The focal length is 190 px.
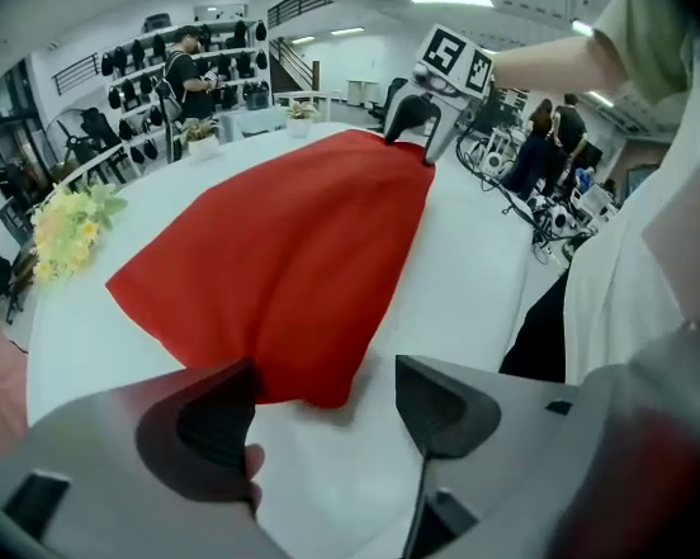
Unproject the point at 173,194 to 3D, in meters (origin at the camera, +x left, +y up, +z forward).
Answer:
(0.268, 0.126, 0.204)

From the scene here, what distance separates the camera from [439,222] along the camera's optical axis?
0.724ft

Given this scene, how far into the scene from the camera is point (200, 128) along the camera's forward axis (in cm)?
22.8

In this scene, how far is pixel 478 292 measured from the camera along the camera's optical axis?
16.3cm

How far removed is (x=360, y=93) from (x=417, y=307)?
6384mm

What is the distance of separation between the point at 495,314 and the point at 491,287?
3.2cm

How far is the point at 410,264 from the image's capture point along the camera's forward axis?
0.173m

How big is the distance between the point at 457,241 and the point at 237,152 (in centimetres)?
42.3

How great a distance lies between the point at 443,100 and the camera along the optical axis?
0.619 feet

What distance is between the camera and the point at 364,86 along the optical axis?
146.09 inches

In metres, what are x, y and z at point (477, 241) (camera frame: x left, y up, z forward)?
(-0.155, 0.044, 0.209)

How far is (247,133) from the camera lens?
143.9 centimetres

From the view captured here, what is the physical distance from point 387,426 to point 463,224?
0.236 meters

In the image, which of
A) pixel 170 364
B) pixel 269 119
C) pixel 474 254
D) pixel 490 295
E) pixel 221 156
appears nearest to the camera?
pixel 170 364

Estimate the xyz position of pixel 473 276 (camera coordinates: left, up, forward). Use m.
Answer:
(-0.122, 0.001, 0.173)

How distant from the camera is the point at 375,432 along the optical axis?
94 mm

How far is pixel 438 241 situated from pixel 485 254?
6.1cm

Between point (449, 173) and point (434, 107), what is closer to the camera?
point (434, 107)

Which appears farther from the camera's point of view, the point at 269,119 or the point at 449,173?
the point at 269,119

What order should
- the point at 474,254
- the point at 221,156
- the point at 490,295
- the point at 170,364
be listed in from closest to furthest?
the point at 170,364 → the point at 490,295 → the point at 474,254 → the point at 221,156

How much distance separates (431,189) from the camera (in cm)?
27.5

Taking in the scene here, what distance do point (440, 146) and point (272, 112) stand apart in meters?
2.205
